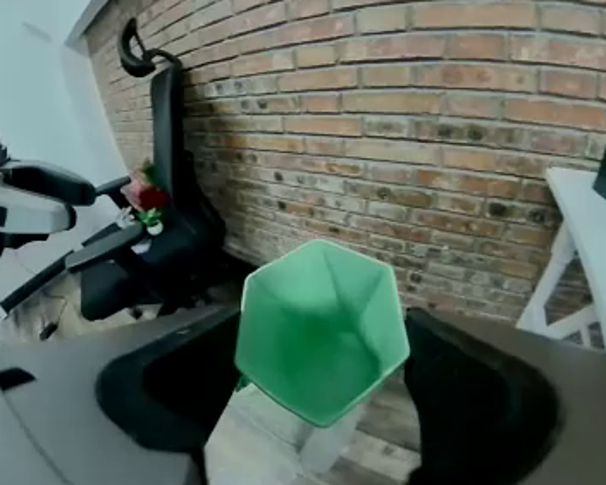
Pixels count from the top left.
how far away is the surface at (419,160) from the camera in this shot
545mm
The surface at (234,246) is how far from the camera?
1320mm
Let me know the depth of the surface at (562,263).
343mm
